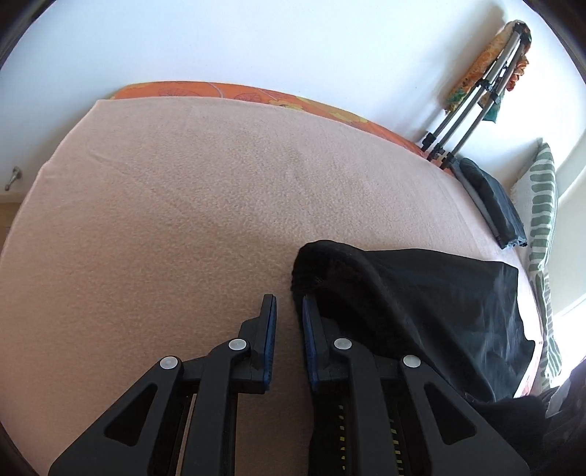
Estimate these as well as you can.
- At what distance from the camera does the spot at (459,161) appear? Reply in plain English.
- The spot at (459,161) sits 48.3 cm from the camera.
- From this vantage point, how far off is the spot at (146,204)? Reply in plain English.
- The estimated depth of the spot at (146,204) from the camera is 14.2 cm.
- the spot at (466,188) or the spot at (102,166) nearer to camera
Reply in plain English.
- Comparing the spot at (466,188) with the spot at (102,166), the nearer to the camera is the spot at (102,166).
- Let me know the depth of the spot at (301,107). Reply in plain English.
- The distance between the lens and the spot at (301,107) is 32.7 cm.
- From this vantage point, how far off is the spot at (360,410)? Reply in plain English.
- The spot at (360,410) lies at roughly 4.7 cm from the camera.
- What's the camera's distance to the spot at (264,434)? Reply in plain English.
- The spot at (264,434) is at a depth of 8.9 cm.
